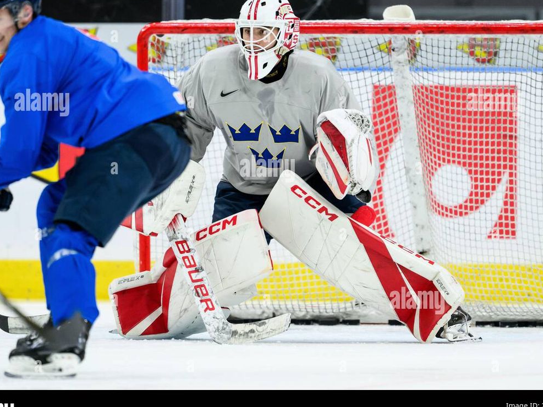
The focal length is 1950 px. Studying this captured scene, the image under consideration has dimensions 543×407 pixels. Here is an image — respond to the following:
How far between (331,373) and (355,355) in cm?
81

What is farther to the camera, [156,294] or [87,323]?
[156,294]

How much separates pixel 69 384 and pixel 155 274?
229 cm

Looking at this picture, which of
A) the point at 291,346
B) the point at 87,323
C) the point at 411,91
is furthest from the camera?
the point at 411,91

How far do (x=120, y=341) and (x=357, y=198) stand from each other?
0.86 meters

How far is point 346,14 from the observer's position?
945 centimetres

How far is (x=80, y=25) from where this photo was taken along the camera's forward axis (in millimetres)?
9134

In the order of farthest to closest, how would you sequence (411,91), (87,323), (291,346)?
(411,91), (291,346), (87,323)

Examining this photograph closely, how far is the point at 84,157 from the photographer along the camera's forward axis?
423 centimetres

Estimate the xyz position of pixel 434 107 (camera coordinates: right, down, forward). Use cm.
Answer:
(62, -37, 743)

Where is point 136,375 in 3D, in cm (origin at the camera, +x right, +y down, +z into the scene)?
(-28, 36, 407)

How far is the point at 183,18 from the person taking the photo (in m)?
9.20

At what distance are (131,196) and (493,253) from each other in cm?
370

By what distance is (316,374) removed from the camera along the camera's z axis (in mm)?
4186

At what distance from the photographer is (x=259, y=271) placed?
5.78m

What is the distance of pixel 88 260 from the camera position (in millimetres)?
4031

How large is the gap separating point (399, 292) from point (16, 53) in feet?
6.80

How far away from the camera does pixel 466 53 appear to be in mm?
7522

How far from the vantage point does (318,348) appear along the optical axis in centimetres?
537

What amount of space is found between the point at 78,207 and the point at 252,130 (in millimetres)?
2037

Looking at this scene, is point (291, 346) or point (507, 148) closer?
point (291, 346)

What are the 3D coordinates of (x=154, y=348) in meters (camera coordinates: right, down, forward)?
(-0.31, 0.39, 5.25)

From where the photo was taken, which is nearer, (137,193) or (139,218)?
(137,193)
